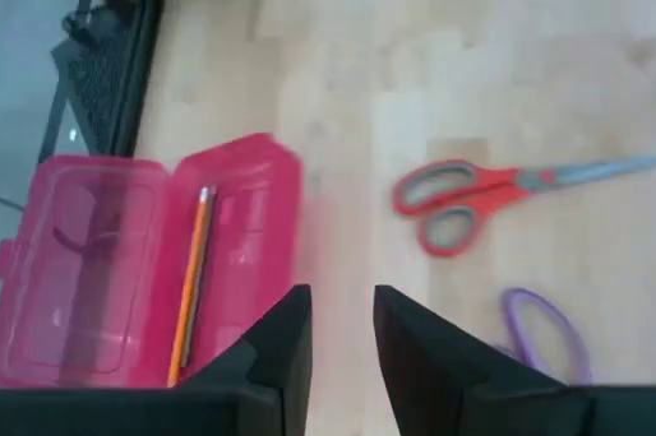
gap fingertips the orange pencil at 192,283 (mm): 278
